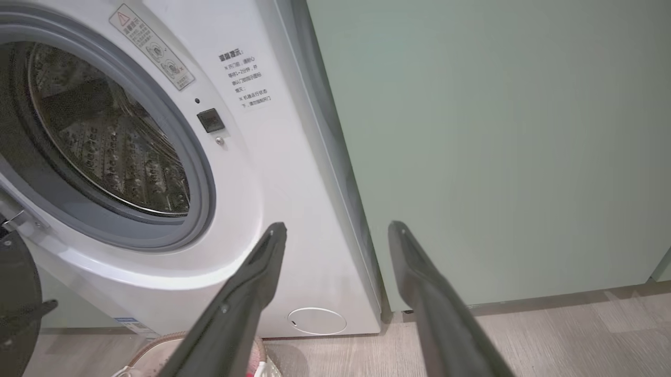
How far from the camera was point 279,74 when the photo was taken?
23.1 centimetres

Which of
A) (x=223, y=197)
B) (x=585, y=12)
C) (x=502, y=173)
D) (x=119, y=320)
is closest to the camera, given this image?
(x=585, y=12)

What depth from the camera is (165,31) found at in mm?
226

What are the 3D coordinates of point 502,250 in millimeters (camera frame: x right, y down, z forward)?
(240, 57, 369)

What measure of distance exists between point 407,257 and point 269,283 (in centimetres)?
4.7

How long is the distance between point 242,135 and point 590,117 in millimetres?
353

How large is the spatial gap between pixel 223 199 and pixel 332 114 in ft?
0.633

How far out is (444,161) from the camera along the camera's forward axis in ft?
0.945

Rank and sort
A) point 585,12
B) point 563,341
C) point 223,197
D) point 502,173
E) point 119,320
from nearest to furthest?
point 585,12, point 502,173, point 223,197, point 563,341, point 119,320

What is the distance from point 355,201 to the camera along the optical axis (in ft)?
1.133

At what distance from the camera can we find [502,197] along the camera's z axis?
313mm

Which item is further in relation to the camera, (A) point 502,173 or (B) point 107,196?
(B) point 107,196

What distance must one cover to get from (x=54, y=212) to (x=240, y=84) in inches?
16.94

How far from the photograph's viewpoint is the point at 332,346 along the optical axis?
1.846 feet

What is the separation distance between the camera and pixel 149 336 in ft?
2.140

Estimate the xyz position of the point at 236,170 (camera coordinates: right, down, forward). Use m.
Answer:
(-0.125, -0.051, 0.320)

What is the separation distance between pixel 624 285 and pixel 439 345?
0.575 m

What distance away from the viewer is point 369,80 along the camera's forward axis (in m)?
0.241

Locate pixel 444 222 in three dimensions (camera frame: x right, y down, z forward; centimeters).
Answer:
(14.3, 1.6, 34.3)

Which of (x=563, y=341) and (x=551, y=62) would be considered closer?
(x=551, y=62)

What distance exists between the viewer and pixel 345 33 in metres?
0.219

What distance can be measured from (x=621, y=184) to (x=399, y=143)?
27.4 centimetres

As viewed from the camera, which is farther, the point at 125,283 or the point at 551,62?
the point at 125,283
